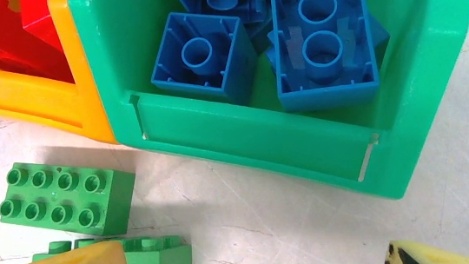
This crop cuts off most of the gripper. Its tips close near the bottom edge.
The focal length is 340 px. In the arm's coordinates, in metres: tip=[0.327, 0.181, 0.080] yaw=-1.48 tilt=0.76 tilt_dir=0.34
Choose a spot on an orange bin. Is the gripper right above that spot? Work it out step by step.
Orange bin: at (28, 95)
Spot straight below the gripper: (288, 246)
Offset right in the picture ≈ -0.114 m
Offset up in the picture ≈ 0.070 m
Picture right, in the arm's axes = (cos(yaw), sin(yaw)) = (cos(-1.48), sin(-1.48)) = (0.091, -0.996)
Picture up, in the arm's axes = (-sin(yaw), cos(yaw)) = (0.996, 0.091)
Move = offset right × picture right + offset up × picture up = -0.114 × (0.091, -0.996) + 0.070 × (0.996, 0.091) = (0.059, 0.120) m
Target = tip + move = (0.327, 0.181) + (0.059, 0.120) = (0.386, 0.301) m
Distance to move = √(0.059² + 0.120²) = 0.134 m
Lined up (within 0.02 m)? 0.134 ≥ 0.02, so no
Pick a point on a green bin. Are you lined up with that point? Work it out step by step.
Green bin: at (254, 134)
Spot straight below the gripper: (288, 246)
Offset right in the picture ≈ -0.005 m
Offset up in the picture ≈ 0.042 m
Picture right, in the arm's axes = (cos(yaw), sin(yaw)) = (cos(-1.48), sin(-1.48)) = (0.091, -0.996)
Picture up, in the arm's axes = (-sin(yaw), cos(yaw)) = (0.996, 0.091)
Move = offset right × picture right + offset up × picture up = -0.005 × (0.091, -0.996) + 0.042 × (0.996, 0.091) = (0.041, 0.009) m
Target = tip + move = (0.327, 0.181) + (0.041, 0.009) = (0.368, 0.190) m
Distance to move = √(0.041² + 0.009²) = 0.042 m
Lined up (within 0.02 m)? 0.042 ≥ 0.02, so no
